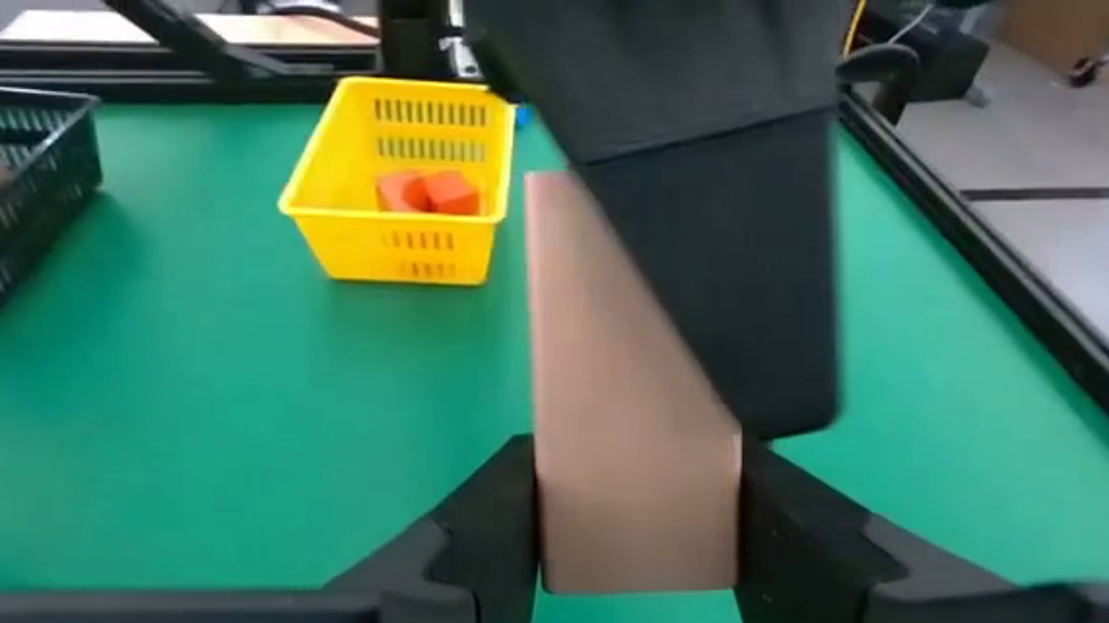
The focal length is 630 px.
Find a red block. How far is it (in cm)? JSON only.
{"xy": [453, 195], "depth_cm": 38.9}
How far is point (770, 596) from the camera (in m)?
0.079
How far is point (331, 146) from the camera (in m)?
0.369
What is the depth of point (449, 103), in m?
0.415
